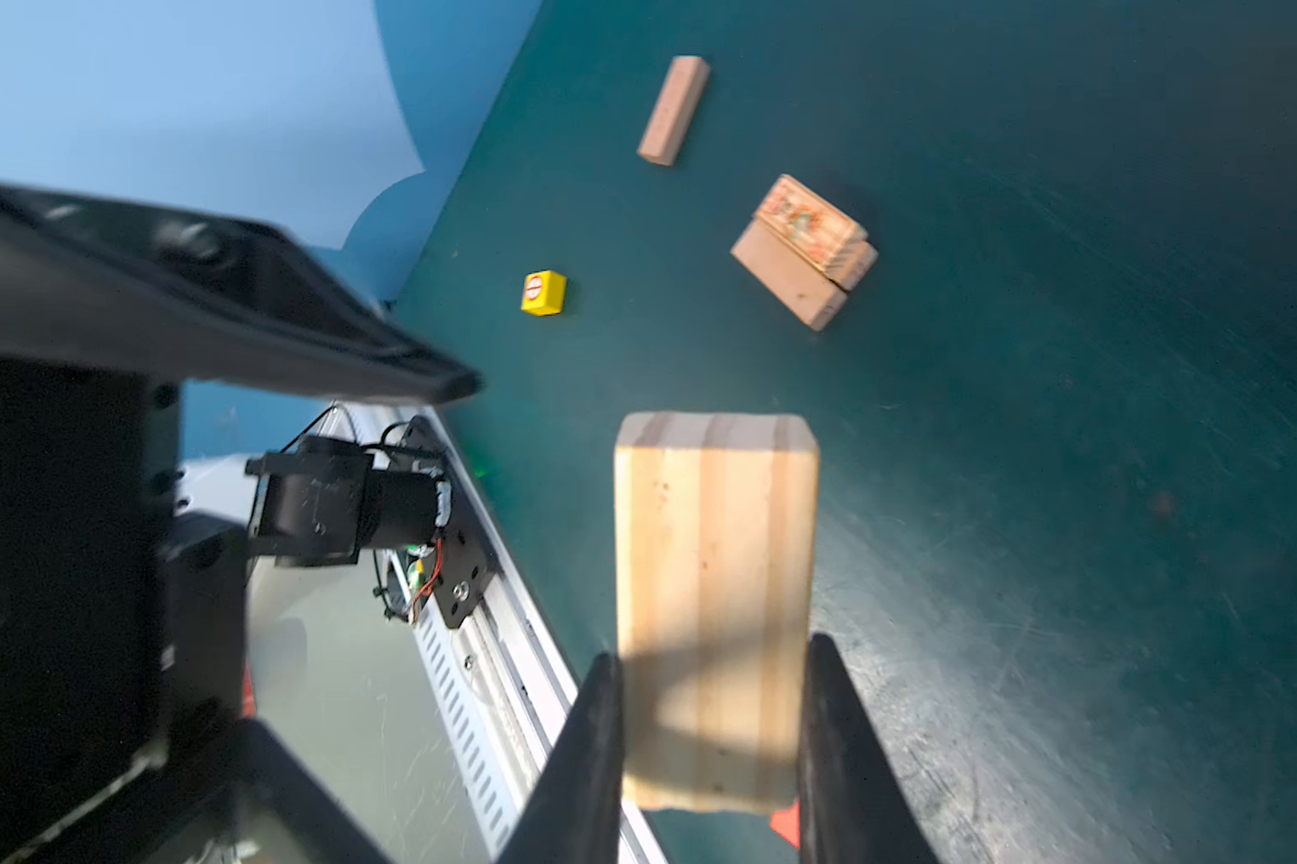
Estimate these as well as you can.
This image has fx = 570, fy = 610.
the pale tan rectangular wooden plank seen at <713, 476> width (cm): 2.8
distant one of the pale tan rectangular wooden plank seen at <713, 476>, the yellow cube: yellow cube
the yellow cube seen at <543, 285> to the pale tan rectangular wooden plank seen at <713, 476> dist (cm): 41.3
